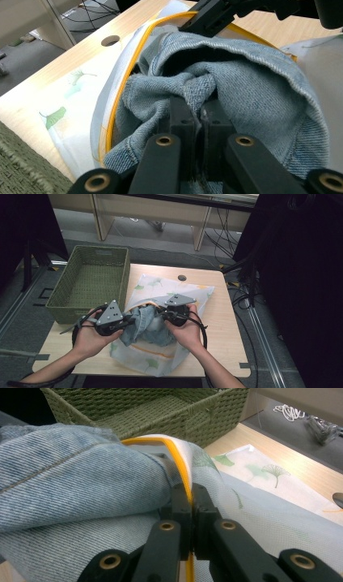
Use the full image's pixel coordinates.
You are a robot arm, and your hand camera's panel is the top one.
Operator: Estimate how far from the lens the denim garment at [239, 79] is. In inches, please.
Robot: 4 inches.
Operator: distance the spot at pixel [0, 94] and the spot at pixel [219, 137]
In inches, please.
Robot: 78 inches.
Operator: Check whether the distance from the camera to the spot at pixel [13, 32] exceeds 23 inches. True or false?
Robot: True.
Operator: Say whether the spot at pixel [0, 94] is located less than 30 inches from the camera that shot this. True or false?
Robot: False.
